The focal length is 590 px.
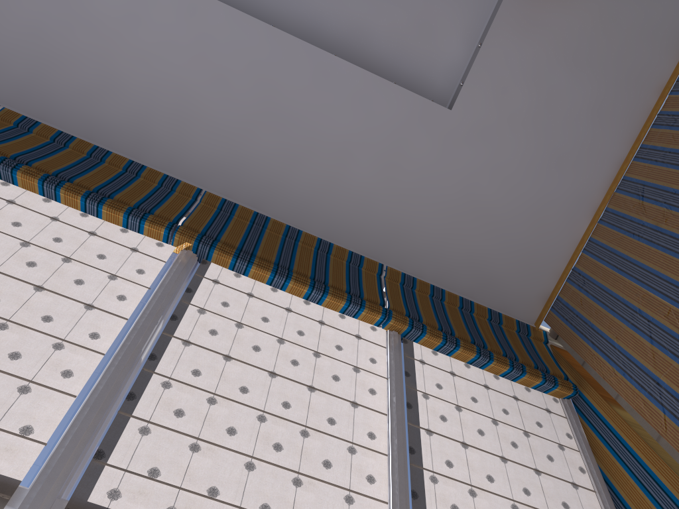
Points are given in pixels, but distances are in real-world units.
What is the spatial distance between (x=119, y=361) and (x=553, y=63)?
371cm

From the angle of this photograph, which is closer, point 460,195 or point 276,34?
point 276,34

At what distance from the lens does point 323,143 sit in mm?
4546

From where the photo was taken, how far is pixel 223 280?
12.5 feet

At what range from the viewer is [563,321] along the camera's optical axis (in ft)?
15.4

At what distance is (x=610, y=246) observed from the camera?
447 cm

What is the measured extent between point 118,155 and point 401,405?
9.13 feet

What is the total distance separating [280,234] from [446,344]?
1.52m

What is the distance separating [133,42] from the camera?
4.27 meters

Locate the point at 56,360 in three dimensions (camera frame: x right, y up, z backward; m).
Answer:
(-1.38, -0.46, -2.75)

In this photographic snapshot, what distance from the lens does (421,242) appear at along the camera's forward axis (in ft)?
15.8

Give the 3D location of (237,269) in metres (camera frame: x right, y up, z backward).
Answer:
(-0.77, -0.06, -3.92)

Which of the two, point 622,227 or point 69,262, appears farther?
point 622,227

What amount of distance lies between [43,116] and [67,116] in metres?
0.17

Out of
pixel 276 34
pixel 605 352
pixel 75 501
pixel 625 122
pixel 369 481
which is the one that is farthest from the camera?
pixel 625 122

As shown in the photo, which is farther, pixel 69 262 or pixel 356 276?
pixel 356 276

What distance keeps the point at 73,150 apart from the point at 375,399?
111 inches

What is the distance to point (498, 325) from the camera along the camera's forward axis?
15.9ft

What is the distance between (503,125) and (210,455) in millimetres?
3281

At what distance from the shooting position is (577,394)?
14.1 feet

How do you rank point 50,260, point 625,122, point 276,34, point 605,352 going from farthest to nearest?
1. point 625,122
2. point 276,34
3. point 605,352
4. point 50,260

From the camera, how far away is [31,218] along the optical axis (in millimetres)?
3519

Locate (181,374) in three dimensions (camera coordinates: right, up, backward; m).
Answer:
(-0.87, -0.58, -3.00)
